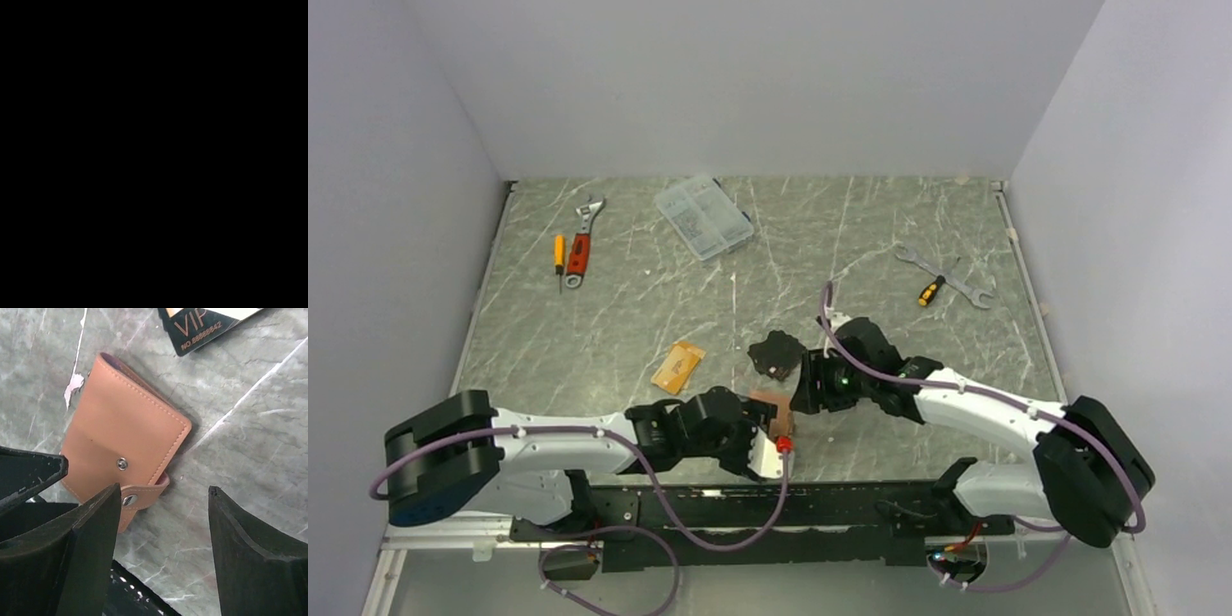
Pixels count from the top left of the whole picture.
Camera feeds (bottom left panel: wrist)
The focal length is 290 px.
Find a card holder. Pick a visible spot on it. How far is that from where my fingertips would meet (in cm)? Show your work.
Where the fingertips would meet: at (162, 491), depth ≈ 14.9 cm
Card holder: at (123, 436), depth ≈ 18.7 cm
Ahead = object depth - fingertip depth = 18.7 - 14.9 = 3.8 cm
Right of the fingertips ≈ -2.7 cm
Down from the fingertips ≈ -3.1 cm
Straight-line distance = √(ahead² + right² + down²) = √(3.8² + (-2.7)² + (-3.1)²) = 5.6 cm
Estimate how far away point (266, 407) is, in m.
0.15
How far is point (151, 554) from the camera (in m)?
0.23
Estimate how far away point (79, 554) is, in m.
0.09
